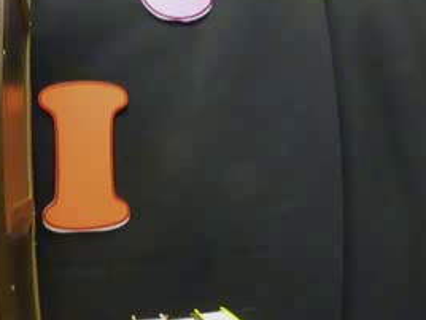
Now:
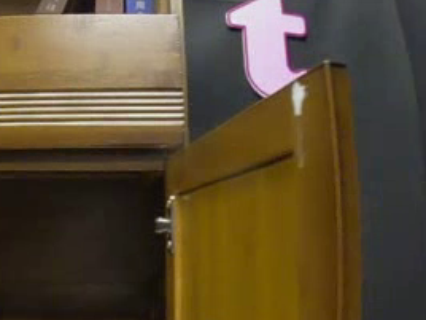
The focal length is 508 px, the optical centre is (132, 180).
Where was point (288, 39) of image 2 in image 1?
out of view
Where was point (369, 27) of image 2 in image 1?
out of view
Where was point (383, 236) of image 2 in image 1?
[290, 165]
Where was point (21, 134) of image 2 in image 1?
out of view
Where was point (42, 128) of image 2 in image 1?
out of view
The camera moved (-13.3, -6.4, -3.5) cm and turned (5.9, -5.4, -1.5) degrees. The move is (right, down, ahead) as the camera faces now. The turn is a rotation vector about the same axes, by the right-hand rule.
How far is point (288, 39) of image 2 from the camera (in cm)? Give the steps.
Match in image 1: out of view, so can't triangulate
Estimated depth ≈ 114.6 cm
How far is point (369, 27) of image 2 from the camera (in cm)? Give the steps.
Match in image 1: out of view, so can't triangulate
Estimated depth ≈ 116.5 cm
